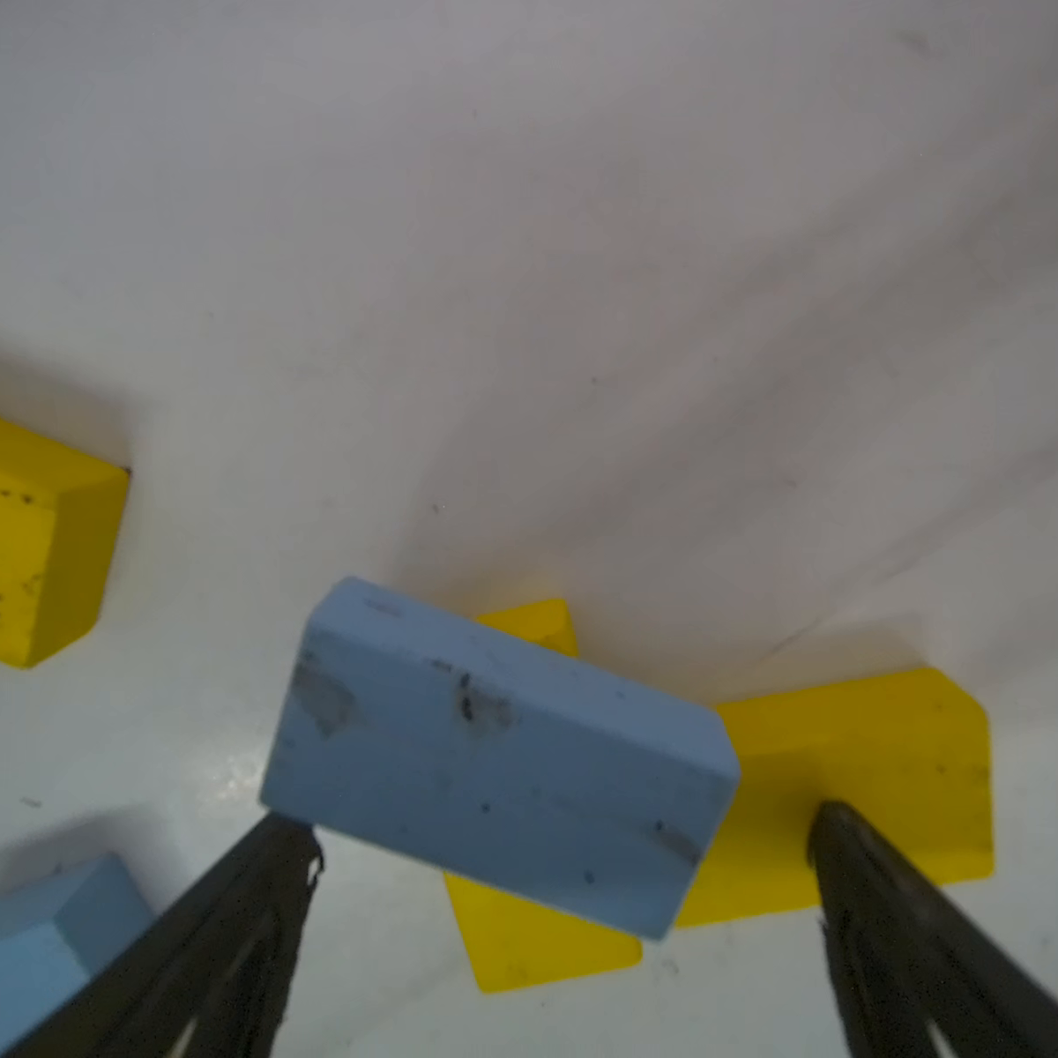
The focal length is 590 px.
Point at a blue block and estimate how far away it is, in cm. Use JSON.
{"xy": [473, 751], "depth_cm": 7.3}
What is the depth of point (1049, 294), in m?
0.094
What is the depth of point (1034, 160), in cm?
9.0
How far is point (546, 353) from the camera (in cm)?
9.7
